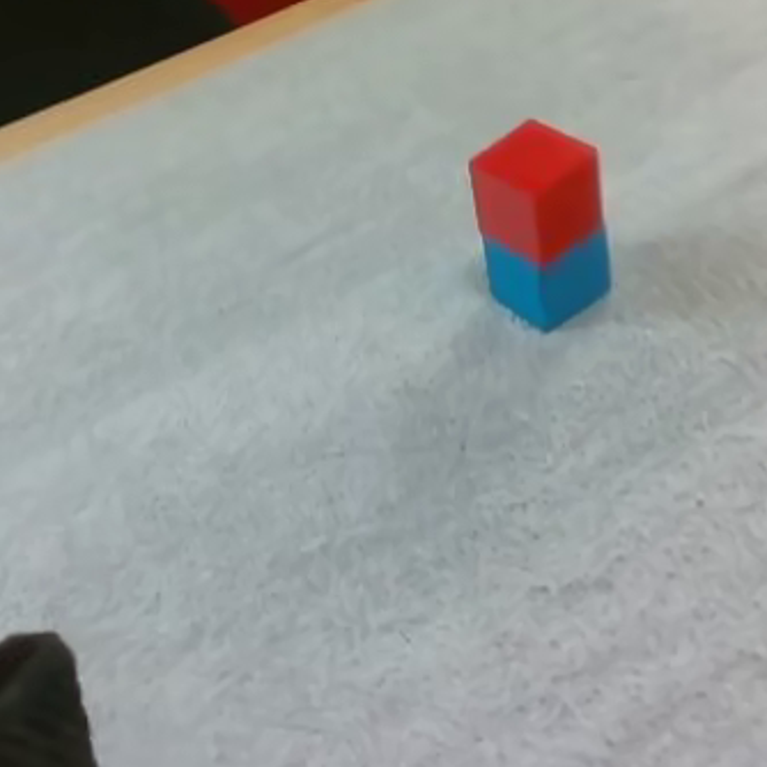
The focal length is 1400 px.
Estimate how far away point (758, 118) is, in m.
0.715
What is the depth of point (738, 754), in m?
0.445
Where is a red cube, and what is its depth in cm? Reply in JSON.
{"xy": [536, 182], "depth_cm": 56.5}
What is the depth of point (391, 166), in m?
0.731
